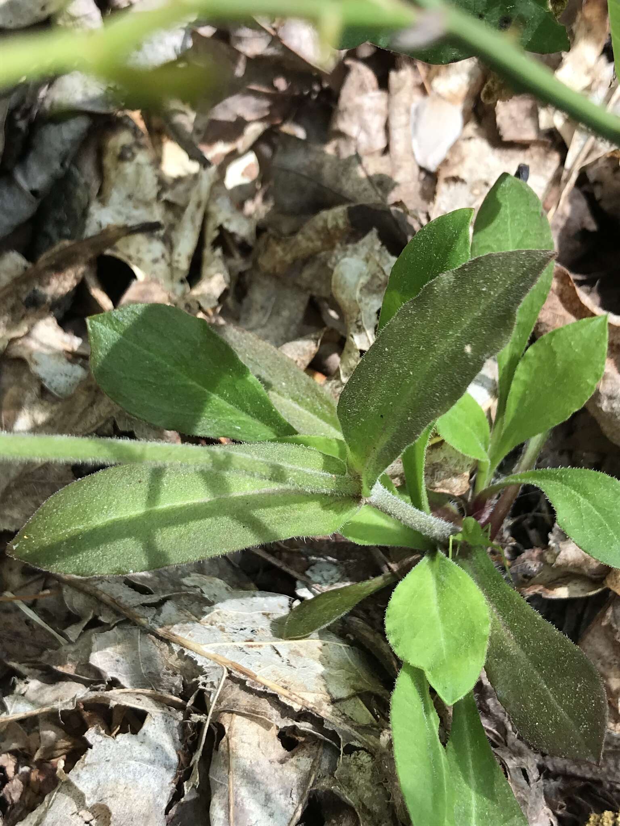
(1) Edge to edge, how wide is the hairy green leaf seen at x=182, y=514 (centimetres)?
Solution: 1.6 cm
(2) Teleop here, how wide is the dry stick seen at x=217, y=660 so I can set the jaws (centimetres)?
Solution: 0.2 cm
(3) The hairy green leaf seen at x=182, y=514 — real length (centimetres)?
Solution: 6.1 cm
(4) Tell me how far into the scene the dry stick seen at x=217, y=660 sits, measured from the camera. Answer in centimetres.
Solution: 18.6 cm
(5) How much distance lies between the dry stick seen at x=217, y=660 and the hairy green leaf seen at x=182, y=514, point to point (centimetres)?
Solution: 3.8 cm
